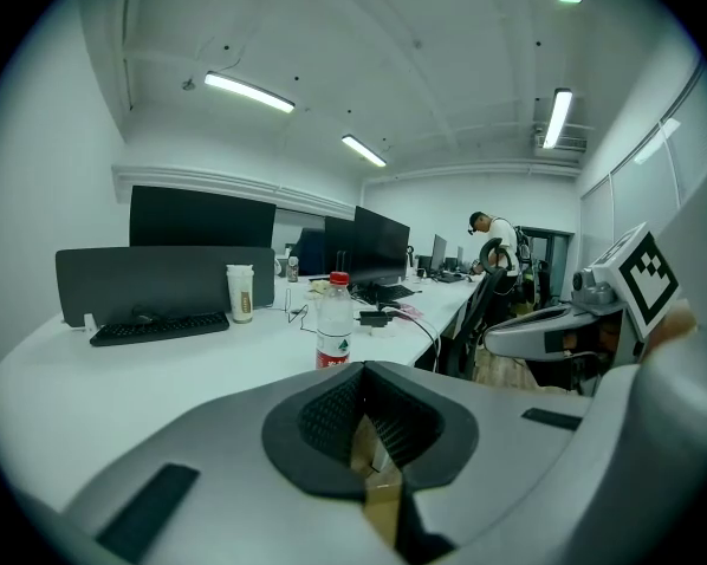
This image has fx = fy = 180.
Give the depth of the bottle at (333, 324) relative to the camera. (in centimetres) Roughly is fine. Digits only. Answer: 29
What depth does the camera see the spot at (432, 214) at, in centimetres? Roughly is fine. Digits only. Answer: 355
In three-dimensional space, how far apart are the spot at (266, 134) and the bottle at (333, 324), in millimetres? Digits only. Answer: 3769
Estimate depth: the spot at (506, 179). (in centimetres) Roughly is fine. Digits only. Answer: 253
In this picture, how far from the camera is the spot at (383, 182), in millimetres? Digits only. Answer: 4235
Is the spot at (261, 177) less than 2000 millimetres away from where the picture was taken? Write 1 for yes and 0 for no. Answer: 0
